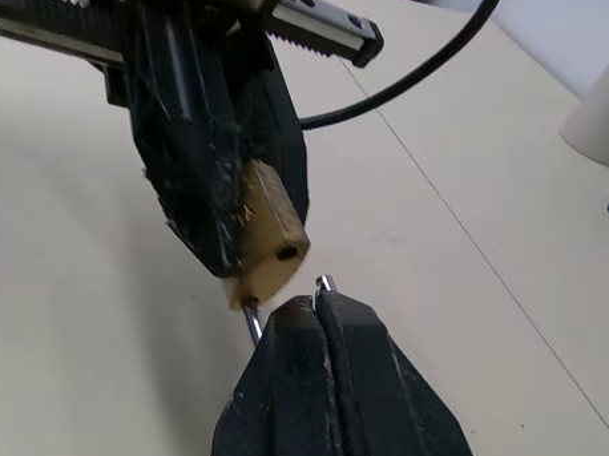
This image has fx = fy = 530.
depth reading for the point at (144,95) - 12 cm
the point at (154,16) behind the point at (263,250) (depth) - 2 cm
the point at (573,164) vs the point at (138,53) nearer camera - The point at (138,53)
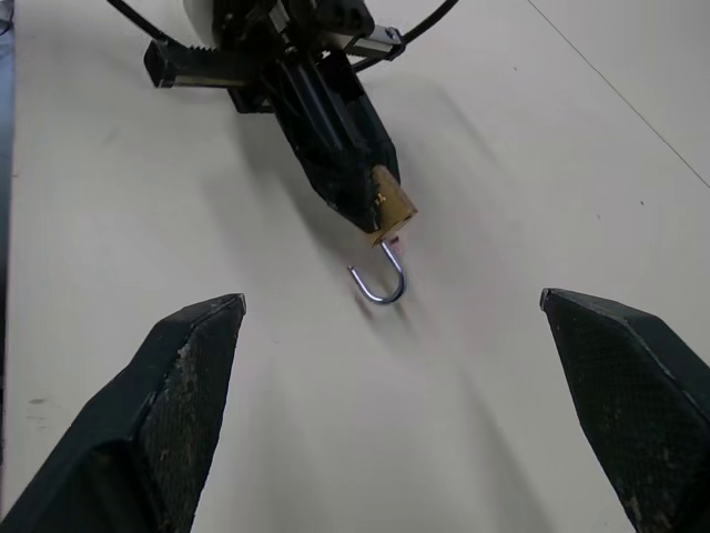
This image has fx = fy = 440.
depth reading for the point at (571,342) - 9 cm
the point at (479,120) behind the point at (570,320) (depth) - 18 cm
the point at (280,496) vs the point at (647,329) nearer camera - The point at (647,329)
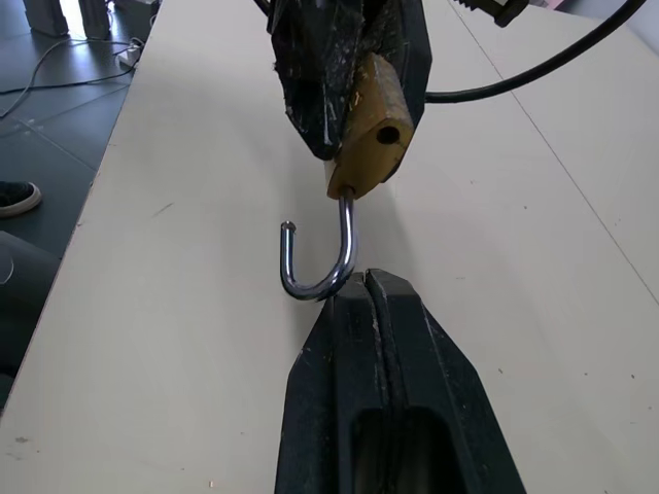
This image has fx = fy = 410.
depth reading for the small golden-brass padlock at pixel (370,122) - 8 cm
the point at (229,161) vs the point at (310,347) nearer camera - The point at (310,347)
